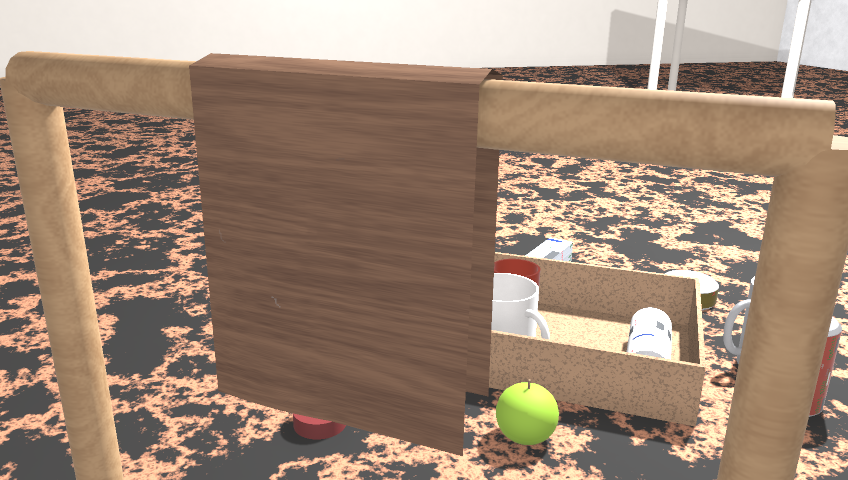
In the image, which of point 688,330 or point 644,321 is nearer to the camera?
point 644,321

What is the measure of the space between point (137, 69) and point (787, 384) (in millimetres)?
307

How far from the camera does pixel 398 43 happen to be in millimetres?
3948

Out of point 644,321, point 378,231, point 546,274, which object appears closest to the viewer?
point 378,231

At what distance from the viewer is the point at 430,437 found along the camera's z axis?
0.319m

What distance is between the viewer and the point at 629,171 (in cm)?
185.6

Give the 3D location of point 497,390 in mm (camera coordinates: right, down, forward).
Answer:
(89, 182, 846)

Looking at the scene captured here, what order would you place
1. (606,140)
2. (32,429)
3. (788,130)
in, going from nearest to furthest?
(788,130)
(606,140)
(32,429)

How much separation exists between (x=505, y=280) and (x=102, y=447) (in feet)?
1.913

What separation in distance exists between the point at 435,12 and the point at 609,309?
323.1 cm

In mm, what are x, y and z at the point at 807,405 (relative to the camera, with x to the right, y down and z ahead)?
(143, 62, 261)

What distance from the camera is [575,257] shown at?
1.263m

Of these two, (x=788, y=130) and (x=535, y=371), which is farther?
(x=535, y=371)

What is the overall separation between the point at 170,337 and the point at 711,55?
443.3 cm

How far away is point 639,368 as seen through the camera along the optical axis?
0.781 m

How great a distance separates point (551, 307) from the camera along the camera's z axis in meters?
1.059

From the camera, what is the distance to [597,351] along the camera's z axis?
0.790 m

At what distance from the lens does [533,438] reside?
0.721 meters

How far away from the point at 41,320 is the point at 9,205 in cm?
64.4

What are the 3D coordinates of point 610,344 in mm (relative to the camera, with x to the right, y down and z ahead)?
(253, 142, 952)

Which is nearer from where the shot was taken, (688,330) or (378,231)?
(378,231)

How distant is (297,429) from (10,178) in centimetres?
134.9

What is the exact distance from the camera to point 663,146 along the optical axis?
0.247 m
